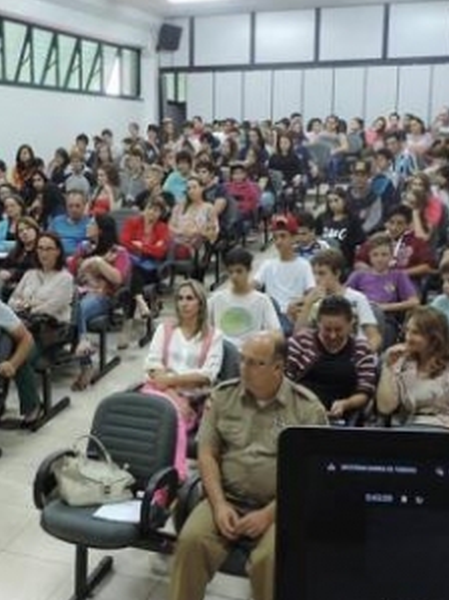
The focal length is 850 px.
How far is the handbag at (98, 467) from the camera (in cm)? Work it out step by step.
Edges: (53, 474), (132, 474)
Physical size ~ 32.1 cm
Apparent size = 132 - 53 = 79 px
Depth = focal length * physical size / apparent size = 850 * 32.1 / 79 = 345.4 cm
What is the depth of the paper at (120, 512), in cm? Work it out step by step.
Edges: (92, 514), (141, 515)
Physical size ~ 19.4 cm
Apparent size = sqrt((141 - 92)**2 + (515 - 514)**2) = 49 px
Depth = focal length * physical size / apparent size = 850 * 19.4 / 49 = 336.5 cm
